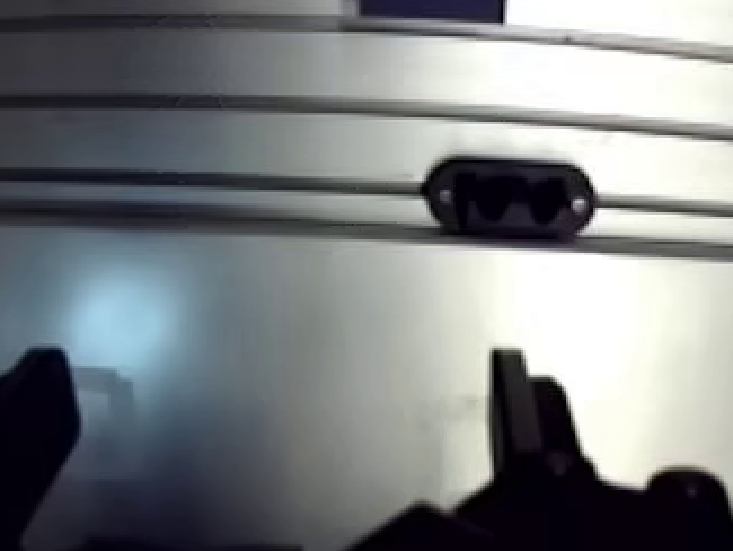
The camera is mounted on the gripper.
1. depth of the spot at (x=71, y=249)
approximately 54.6 centimeters
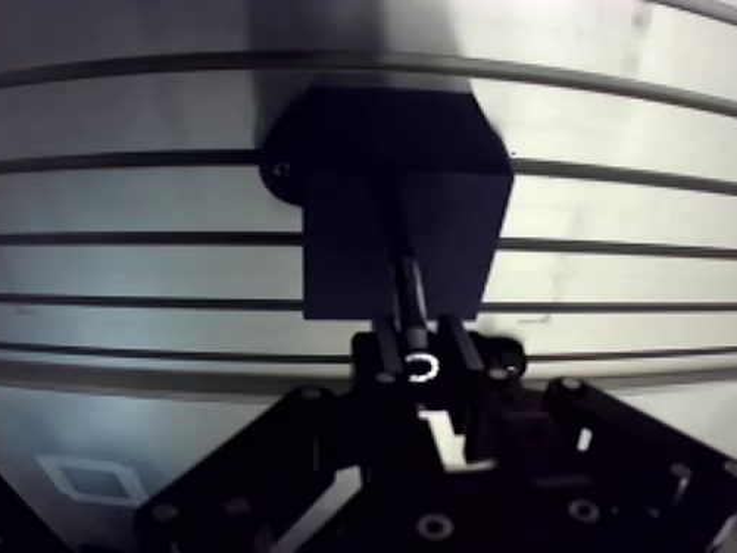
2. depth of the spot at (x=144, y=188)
approximately 26.7 centimeters
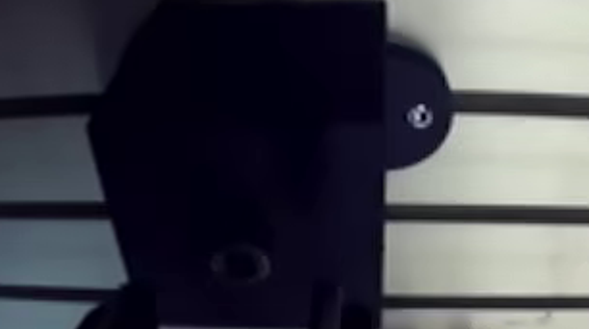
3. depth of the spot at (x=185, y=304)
approximately 21.2 centimeters
